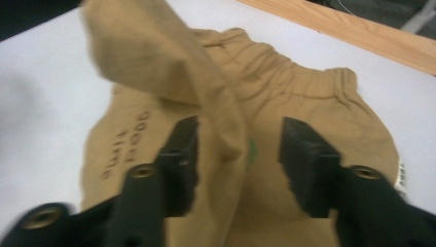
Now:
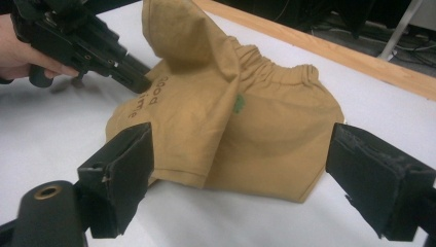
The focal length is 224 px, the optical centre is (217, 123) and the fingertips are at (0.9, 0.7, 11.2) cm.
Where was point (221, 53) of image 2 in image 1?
[217, 109]
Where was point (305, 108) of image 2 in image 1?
[342, 141]
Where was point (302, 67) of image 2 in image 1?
[335, 72]
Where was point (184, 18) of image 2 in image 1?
[153, 58]
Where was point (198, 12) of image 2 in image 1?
[174, 51]
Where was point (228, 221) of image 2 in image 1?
out of view
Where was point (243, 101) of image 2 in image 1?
[254, 149]
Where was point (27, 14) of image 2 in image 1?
out of view
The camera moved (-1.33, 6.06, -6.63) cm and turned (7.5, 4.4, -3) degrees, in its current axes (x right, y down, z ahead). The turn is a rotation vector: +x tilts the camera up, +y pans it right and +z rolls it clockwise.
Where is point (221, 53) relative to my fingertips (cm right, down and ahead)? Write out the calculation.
In image 1: (217, 109)
Lens distortion: small
With the camera's turn undone = (217, 109) rotated by (-7.5, -4.4, 3) degrees = (200, 138)
Shift in y = 138 - 53 = 85 px
Pixels from centre = 138 - 123 = 15 px
Depth = (focal length * move down - pixels from centre * move ahead) / shift = (224 * 6.06 - 15 * (-6.63)) / 85 = (1357.44 - (-99.45)) / 85 = 1456.89 / 85 = 17.1 cm
Right of the camera = (x - centre x) * depth / focal length = (221 - 217) * 17.1 / 224 = 0.3 cm
Down from the camera = (y - centre y) * depth / focal length = (53 - 123) * 17.1 / 224 = -5.3 cm
Offset = (right, down, depth) - fingertips = (0.3, -5.3, 17.1) - (0.9, 0.7, 11.2) = (-0.6, -6.0, 5.9) cm
Between the fingers? no
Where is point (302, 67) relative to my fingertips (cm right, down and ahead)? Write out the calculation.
In image 1: (335, 72)
Lens distortion: small
With the camera's turn undone = (335, 72) rotated by (-7.5, -4.4, 3) degrees = (313, 109)
Shift in y = 109 - 67 = 42 px
Pixels from centre = 109 - 123 = -14 px
Depth = (focal length * move down - pixels from centre * move ahead) / shift = (224 * 6.06 - (-14) * (-6.63)) / 42 = (1357.44 - 92.82) / 42 = 1264.62 / 42 = 30.1 cm
Right of the camera = (x - centre x) * depth / focal length = (302 - 217) * 30.1 / 224 = 11.4 cm
Down from the camera = (y - centre y) * depth / focal length = (67 - 123) * 30.1 / 224 = -7.5 cm
Offset = (right, down, depth) - fingertips = (11.4, -7.5, 30.1) - (0.9, 0.7, 11.2) = (10.5, -8.2, 18.9) cm
Between the fingers? no
